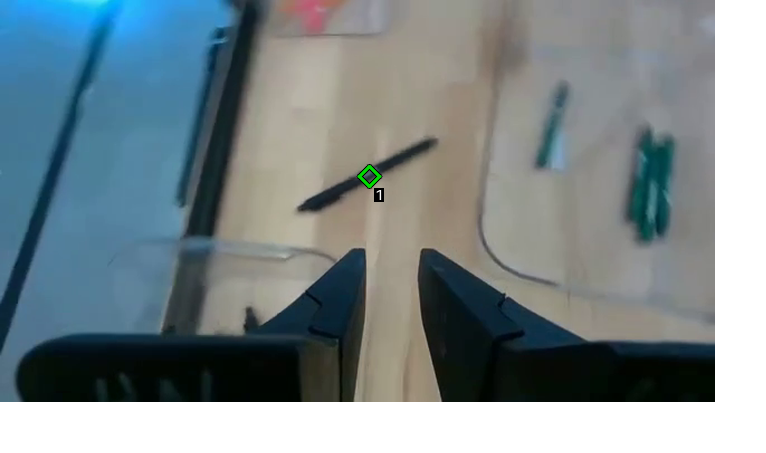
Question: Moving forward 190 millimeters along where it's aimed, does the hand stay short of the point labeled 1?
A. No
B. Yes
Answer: B.

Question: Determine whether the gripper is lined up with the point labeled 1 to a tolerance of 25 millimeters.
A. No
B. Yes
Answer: A.

